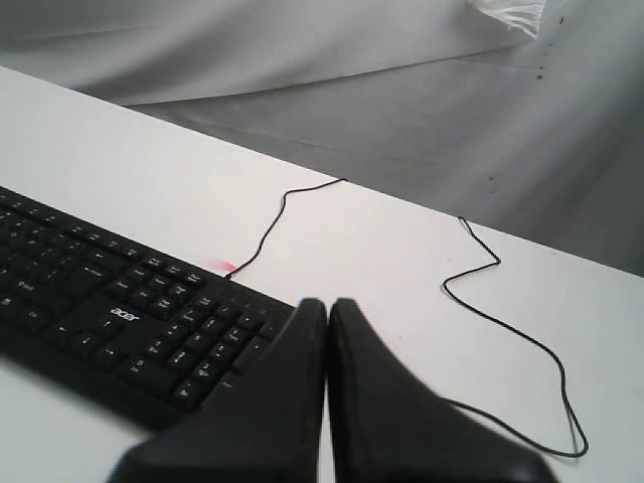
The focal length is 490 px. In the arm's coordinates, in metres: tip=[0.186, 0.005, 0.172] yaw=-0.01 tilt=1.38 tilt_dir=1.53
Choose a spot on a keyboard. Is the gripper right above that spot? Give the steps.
Keyboard: at (135, 327)
Spot straight below the gripper: below the image
Gap right in the image ≈ -0.100 m
Gap up in the image ≈ 0.179 m
Image right, in the arm's axes = (cos(yaw), sin(yaw)) = (cos(-0.01), sin(-0.01)) = (1.000, -0.010)
Image up, in the arm's axes = (-sin(yaw), cos(yaw)) = (0.010, 1.000)
Move = gap right * image right + gap up * image up = -0.100 * (1.000, -0.010) + 0.179 * (0.010, 1.000) = (-0.098, 0.180) m
Target = tip + move = (0.186, 0.005) + (-0.098, 0.180) = (0.088, 0.185) m
Length of the move = sqrt((-0.098)^2 + 0.180^2) = 0.205 m
Lined up (within 0.02 m)? 0.205 >= 0.02, so no
